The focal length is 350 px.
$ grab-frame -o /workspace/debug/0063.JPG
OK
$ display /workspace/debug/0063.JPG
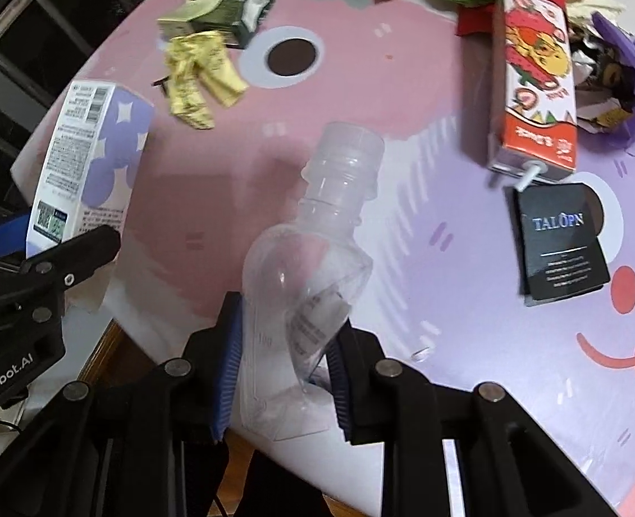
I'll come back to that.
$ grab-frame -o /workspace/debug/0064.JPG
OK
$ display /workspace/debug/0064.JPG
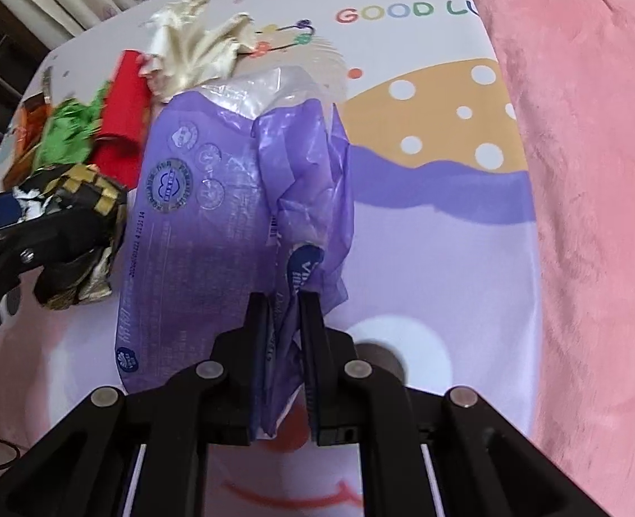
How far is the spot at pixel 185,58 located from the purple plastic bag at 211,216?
Approx. 16.4cm.

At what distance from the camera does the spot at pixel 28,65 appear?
Approx. 54.5cm.

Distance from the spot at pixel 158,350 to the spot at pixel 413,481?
Approx. 10.5cm.

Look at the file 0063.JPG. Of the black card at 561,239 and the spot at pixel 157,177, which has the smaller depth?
The black card at 561,239.

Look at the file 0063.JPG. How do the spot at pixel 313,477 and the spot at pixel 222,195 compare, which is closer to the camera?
The spot at pixel 313,477.

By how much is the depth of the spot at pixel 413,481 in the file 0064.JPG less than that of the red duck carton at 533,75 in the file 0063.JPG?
11.2cm.

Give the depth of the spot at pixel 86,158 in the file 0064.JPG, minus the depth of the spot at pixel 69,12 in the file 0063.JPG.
-15.1cm.

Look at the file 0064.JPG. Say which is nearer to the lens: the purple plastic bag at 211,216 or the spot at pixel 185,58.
The purple plastic bag at 211,216.

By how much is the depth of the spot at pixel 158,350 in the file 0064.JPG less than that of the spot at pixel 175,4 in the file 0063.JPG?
15.0cm.

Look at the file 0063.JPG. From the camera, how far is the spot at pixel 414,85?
Approx. 22.0cm.

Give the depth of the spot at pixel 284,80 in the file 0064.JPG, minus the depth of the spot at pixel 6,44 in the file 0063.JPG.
-17.4cm.

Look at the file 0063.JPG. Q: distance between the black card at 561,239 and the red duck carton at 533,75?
Approx. 10.3cm.

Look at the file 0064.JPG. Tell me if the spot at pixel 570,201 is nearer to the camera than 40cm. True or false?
True.

